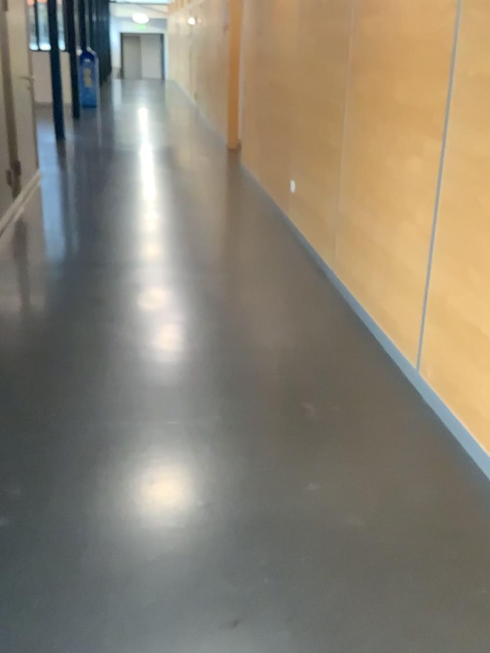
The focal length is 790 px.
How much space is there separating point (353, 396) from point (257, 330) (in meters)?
0.89

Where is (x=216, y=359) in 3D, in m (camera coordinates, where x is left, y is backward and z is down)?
(0.13, -3.75, 0.16)

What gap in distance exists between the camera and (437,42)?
3.14 metres

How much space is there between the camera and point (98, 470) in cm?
277

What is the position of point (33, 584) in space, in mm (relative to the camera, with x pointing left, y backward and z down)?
(584, -2182, 710)

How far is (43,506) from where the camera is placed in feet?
8.34

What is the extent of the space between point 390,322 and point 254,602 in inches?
81.4

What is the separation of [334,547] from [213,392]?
1.17 meters

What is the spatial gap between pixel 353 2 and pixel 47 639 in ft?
13.6

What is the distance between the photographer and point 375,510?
2577 millimetres

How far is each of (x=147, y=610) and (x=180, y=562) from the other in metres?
0.22

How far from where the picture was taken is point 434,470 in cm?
284

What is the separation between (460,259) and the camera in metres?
2.97

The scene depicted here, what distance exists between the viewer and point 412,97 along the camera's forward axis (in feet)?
11.4

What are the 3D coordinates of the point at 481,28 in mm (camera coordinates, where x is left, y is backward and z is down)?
(-820, -2731, -1031)

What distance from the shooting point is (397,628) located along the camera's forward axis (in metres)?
2.05

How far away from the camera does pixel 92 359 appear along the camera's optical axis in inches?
145
